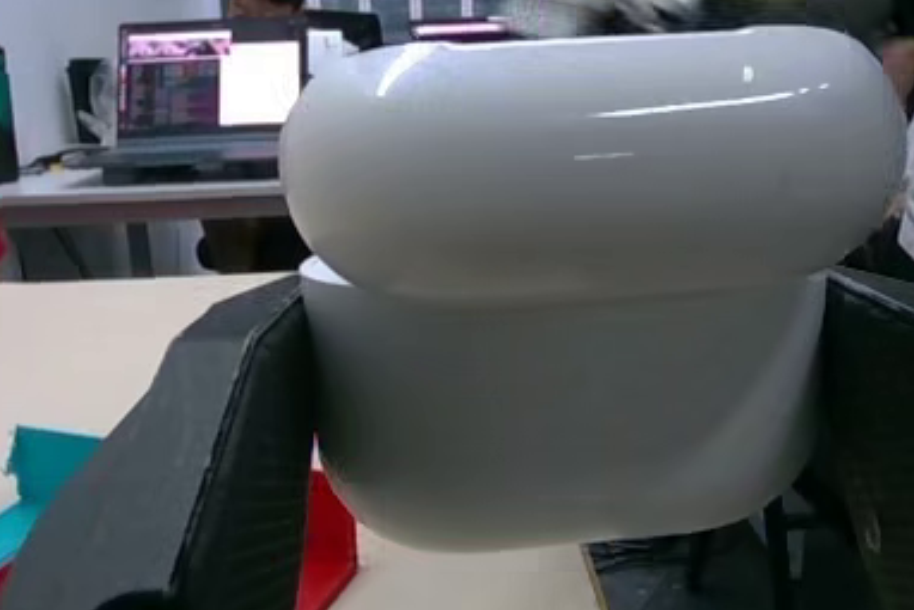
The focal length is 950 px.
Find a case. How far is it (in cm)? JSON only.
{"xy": [594, 166], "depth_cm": 7.6}
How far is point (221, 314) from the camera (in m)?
0.088
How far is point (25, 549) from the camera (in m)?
0.062
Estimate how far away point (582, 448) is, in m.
0.091
